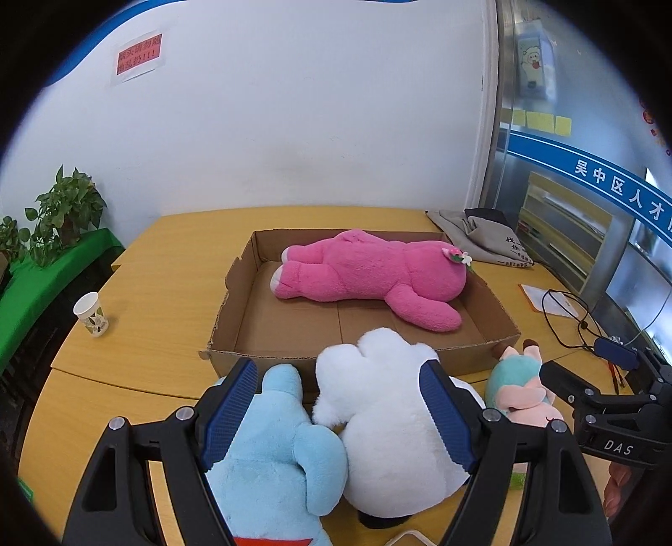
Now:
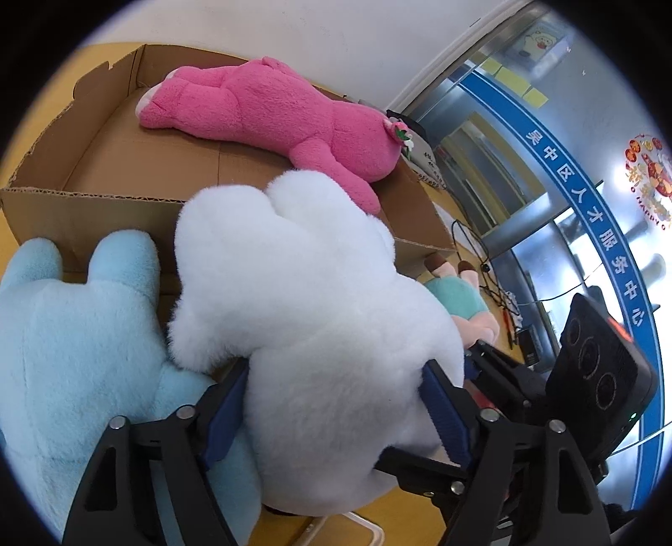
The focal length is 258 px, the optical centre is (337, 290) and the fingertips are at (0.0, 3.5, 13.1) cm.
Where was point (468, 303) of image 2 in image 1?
[524, 372]
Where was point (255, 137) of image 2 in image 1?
[357, 295]
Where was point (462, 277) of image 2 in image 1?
[524, 354]
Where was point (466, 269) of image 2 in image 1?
[528, 345]
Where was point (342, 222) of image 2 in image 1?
[392, 354]
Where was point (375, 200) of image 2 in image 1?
[455, 315]
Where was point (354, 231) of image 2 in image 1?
[398, 357]
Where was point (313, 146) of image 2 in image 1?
[398, 291]
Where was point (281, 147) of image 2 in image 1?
[377, 296]
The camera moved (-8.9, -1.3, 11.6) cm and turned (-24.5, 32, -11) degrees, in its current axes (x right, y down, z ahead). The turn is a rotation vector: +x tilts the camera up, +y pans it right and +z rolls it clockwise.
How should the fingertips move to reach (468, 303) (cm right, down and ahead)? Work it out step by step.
In image 1: (524, 372)
Lens distortion: too large to triangulate
Depth by eye ≈ 23.7 cm
Right of the camera ≈ 13.3 cm
Down from the camera ≈ 1.3 cm
Offset = (right, down, depth) - fingertips = (13.3, 1.3, 23.7) - (0.0, 3.5, 13.1) = (13.3, -2.2, 10.6) cm
Between the fingers? no
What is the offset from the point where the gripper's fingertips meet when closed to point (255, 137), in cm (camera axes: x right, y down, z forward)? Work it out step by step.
In image 1: (357, 295)
Lens distortion: too large to triangulate
Depth by eye ≈ 24.5 cm
Right of the camera ≈ -9.3 cm
Down from the camera ≈ -17.3 cm
Offset = (right, down, depth) - fingertips = (-9.3, -17.3, 24.5) - (0.0, 3.5, 13.1) = (-9.3, -20.8, 11.4) cm
Between the fingers? no
